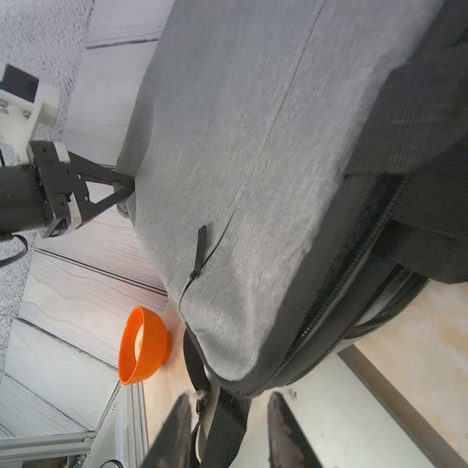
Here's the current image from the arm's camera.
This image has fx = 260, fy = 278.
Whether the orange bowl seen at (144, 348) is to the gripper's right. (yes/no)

no

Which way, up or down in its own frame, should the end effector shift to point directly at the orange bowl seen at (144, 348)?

The gripper should go down.

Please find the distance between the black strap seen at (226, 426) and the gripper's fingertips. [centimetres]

16.8 centimetres, roughly.

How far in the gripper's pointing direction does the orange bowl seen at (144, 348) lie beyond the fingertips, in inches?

Around 8.4 inches forward.

